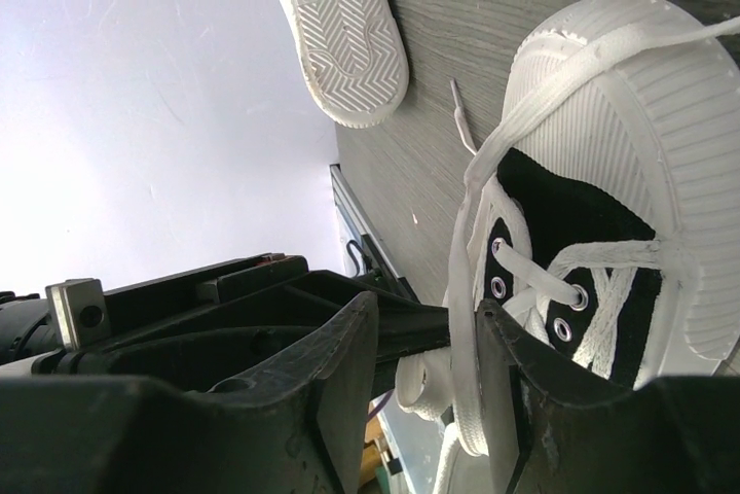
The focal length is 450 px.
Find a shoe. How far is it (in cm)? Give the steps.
Location: (346, 33)
Opposite edges: (302, 70), (400, 39)
Apparent size = sqrt((400 - 302)**2 + (70 - 39)**2) = 103 px
Real size ~ 7.5 cm
Depth = focal length * real size / apparent size = 450 * 7.5 / 103 = 32.8 cm
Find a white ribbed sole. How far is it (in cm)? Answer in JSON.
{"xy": [655, 134], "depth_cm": 10.9}
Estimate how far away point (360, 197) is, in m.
0.624
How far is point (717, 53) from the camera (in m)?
0.110
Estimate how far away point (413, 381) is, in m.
0.158
